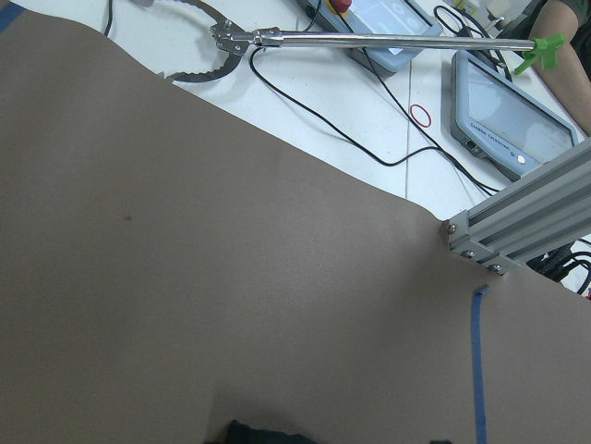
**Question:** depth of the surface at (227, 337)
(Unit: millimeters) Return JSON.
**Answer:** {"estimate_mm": 251}

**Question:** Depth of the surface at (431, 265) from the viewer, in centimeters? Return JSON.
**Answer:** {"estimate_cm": 35.9}

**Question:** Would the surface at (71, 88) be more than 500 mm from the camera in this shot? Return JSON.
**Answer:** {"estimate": false}

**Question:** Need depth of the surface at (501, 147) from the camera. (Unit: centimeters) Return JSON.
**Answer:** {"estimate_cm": 67.1}

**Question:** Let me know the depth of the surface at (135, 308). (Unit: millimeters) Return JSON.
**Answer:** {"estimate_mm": 234}

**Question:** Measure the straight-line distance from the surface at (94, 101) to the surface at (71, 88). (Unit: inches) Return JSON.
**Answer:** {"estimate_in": 0.6}

